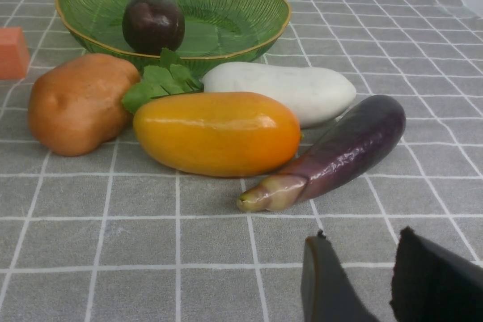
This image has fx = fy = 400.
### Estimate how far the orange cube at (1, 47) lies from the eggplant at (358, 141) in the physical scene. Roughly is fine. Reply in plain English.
Just about 313mm.

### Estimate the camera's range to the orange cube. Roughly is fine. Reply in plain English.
The orange cube sits about 363mm away.

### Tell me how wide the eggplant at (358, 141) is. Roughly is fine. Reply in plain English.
I'd estimate 34mm.

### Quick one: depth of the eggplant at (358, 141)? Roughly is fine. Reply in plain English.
289mm from the camera.

